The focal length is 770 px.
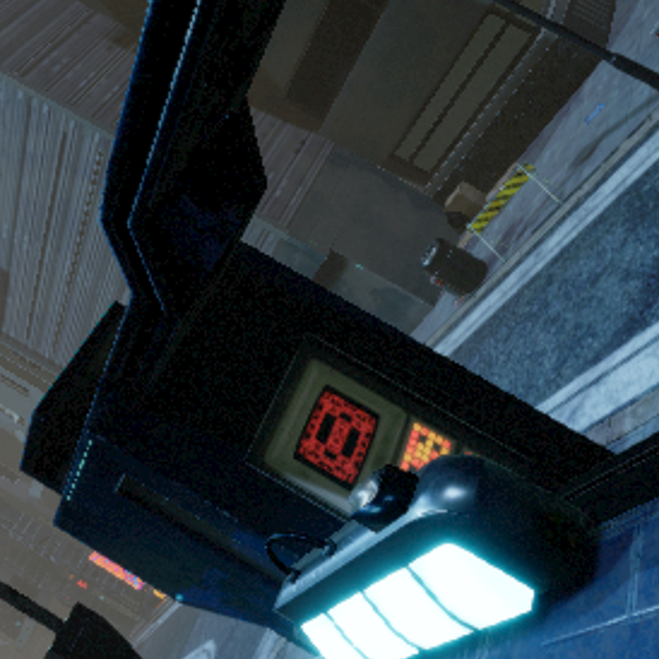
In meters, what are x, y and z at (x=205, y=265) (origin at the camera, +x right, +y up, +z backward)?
(-0.62, 0.31, -3.69)

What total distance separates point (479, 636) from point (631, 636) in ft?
2.14

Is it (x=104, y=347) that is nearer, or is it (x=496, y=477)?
(x=496, y=477)

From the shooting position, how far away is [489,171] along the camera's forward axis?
1548cm

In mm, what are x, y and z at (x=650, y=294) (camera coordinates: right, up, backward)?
(2761, 336, -7556)

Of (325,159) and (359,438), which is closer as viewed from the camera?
(359,438)

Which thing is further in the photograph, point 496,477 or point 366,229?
point 366,229

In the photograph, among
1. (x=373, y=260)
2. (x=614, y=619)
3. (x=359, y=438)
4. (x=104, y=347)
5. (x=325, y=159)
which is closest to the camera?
(x=614, y=619)

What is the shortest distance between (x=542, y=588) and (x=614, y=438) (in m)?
4.86

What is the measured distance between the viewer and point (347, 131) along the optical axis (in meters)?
15.8

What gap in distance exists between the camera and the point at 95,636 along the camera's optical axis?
26.3 ft

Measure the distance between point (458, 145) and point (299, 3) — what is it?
13.4 feet

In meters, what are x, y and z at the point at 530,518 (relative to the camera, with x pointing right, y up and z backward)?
(0.48, -0.47, -2.09)

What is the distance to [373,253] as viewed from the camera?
48.6ft

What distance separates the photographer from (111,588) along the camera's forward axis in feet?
99.7

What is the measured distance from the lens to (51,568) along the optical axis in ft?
116

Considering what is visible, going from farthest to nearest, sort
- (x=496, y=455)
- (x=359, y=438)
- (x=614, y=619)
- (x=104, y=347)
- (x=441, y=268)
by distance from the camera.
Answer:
(x=441, y=268) → (x=104, y=347) → (x=496, y=455) → (x=359, y=438) → (x=614, y=619)

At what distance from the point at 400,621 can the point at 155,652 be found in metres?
24.4

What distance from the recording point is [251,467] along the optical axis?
4293 mm

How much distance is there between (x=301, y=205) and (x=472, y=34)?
13.8 feet

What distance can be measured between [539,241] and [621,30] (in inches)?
176

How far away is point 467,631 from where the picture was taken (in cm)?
233

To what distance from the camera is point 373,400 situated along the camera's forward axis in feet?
16.4
